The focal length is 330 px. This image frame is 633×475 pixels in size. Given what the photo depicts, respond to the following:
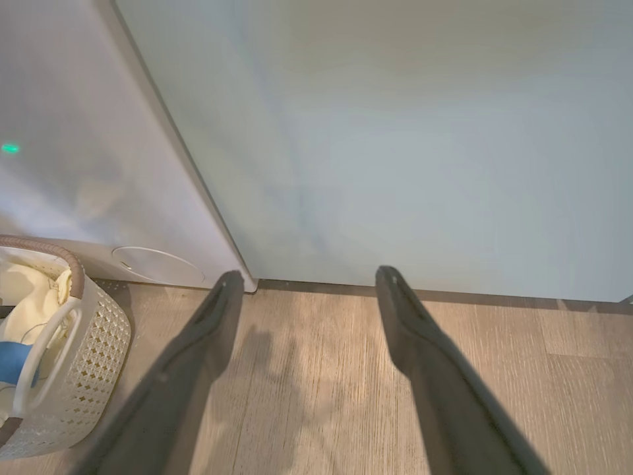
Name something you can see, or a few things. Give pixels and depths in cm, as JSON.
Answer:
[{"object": "white front-loading washing machine", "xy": [54, 165], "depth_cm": 24.2}, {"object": "cream perforated plastic basket", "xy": [100, 343], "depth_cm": 36.5}]

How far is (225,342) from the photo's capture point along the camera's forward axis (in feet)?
0.270

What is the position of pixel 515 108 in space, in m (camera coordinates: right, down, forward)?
(0.103, -0.067, 0.165)

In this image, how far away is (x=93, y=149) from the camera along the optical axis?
22.2 centimetres

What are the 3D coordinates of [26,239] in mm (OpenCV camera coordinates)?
(-347, 2, 366)

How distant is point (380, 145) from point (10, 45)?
8.30 inches

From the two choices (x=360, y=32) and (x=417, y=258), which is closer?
(x=360, y=32)

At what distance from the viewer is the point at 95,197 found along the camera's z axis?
0.905 ft

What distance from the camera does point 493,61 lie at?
0.477ft

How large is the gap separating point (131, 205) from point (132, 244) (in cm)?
8.6

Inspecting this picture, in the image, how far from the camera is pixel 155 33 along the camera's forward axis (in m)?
0.148

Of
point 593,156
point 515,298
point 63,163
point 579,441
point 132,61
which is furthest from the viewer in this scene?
point 515,298

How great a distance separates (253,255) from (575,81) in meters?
0.283

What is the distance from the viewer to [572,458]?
0.350 metres

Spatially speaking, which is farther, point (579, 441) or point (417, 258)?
point (579, 441)

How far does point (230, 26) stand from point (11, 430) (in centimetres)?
36.1

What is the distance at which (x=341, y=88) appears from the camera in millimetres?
165

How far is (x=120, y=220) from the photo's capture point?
0.995 ft
